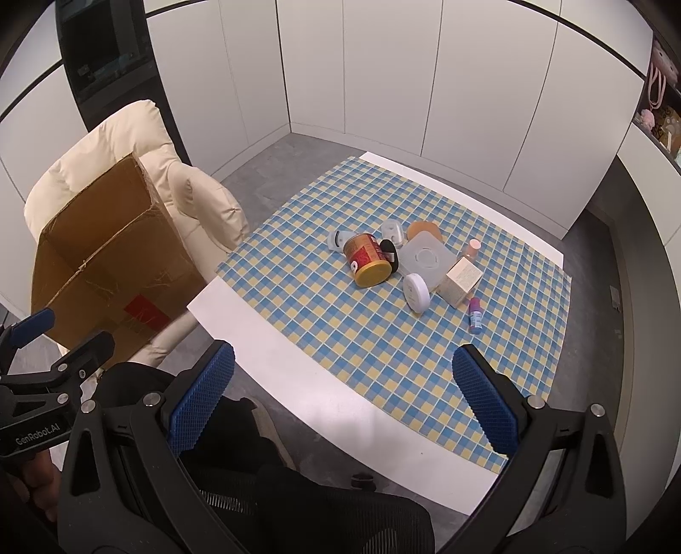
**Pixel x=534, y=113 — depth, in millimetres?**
717 millimetres.

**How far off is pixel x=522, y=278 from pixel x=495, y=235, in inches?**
4.1 inches.

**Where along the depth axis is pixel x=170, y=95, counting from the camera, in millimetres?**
764 millimetres.

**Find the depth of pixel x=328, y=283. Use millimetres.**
405 millimetres.

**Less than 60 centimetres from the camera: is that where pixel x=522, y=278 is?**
Yes.

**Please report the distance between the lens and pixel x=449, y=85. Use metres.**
0.863 metres.

